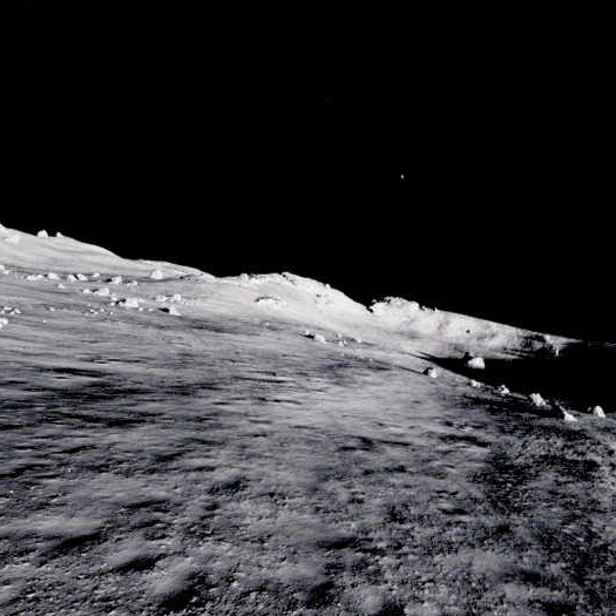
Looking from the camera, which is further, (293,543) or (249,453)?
(249,453)

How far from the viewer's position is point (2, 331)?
2317 cm

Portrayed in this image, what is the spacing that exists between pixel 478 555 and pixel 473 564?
1.80 ft

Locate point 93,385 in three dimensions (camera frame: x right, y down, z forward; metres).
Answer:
(-8.99, 3.32, 15.90)

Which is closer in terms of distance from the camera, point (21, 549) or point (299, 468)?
point (21, 549)

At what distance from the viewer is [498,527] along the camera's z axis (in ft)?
33.1

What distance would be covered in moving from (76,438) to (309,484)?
6481 millimetres

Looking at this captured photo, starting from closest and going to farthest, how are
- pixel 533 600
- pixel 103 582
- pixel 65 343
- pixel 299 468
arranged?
pixel 103 582 → pixel 533 600 → pixel 299 468 → pixel 65 343

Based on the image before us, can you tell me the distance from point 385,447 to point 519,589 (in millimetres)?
8223

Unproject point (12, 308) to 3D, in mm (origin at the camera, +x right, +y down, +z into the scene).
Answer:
(-25089, 146, 32449)

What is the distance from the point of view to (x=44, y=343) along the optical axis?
73.3 feet

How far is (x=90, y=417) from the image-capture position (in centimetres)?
1216

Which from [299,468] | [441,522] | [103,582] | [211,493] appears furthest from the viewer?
[299,468]

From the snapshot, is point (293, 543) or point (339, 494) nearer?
point (293, 543)

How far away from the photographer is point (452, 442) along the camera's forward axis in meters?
18.6

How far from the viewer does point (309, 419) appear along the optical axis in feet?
57.6

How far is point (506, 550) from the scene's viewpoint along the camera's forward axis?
8.83m

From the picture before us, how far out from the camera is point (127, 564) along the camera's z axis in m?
5.89

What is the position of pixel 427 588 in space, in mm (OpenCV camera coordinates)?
(2204, 5182, 6774)

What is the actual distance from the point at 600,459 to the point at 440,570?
64.0ft

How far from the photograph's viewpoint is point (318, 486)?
34.4 feet

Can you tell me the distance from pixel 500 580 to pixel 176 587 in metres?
6.36

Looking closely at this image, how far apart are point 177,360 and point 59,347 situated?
658 cm
